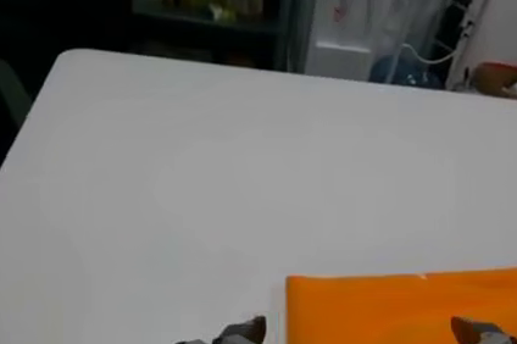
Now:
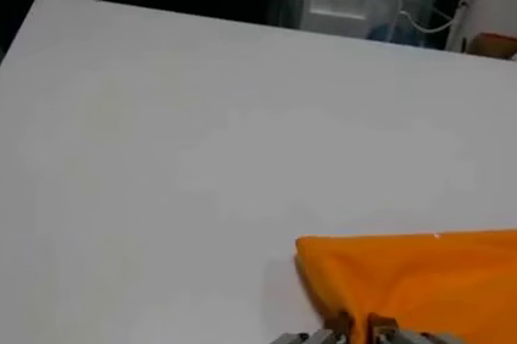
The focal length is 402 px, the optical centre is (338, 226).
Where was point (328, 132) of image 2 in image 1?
[329, 177]
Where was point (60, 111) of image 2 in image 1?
[78, 163]
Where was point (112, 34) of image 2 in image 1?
[128, 86]
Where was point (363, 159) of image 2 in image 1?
[362, 203]
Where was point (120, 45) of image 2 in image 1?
[134, 96]
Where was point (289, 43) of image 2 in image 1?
[293, 89]
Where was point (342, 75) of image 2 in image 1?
[343, 119]
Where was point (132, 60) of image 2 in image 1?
[145, 110]
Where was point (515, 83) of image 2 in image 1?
[511, 122]
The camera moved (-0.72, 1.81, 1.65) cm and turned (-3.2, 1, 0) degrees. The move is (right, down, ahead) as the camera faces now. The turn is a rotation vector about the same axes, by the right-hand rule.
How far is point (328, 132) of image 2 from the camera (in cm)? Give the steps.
Same point in image 1: (329, 177)
Lens distortion: small
With the camera's turn undone = (329, 177) rotated by (3.2, -1, 0) degrees = (322, 154)
Shift in y = 154 - 132 = 22 px
Pixels from centre = 154 - 226 = -72 px
Depth = (focal length * move down - pixels from centre * move ahead) / shift = (402 * 1.81 - (-72) * 1.65) / 22 = (727.62 - (-118.8)) / 22 = 846.42 / 22 = 38.5 cm
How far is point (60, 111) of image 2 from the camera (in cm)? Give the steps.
Same point in image 1: (78, 163)
Lens distortion: small
With the camera's turn undone = (78, 163) rotated by (3.2, -1, 0) degrees = (65, 139)
Shift in y = 139 - 111 = 28 px
Pixels from centre = 139 - 226 = -87 px
Depth = (focal length * move down - pixels from centre * move ahead) / shift = (402 * 1.81 - (-87) * 1.65) / 28 = (727.62 - (-143.55)) / 28 = 871.17 / 28 = 31.1 cm
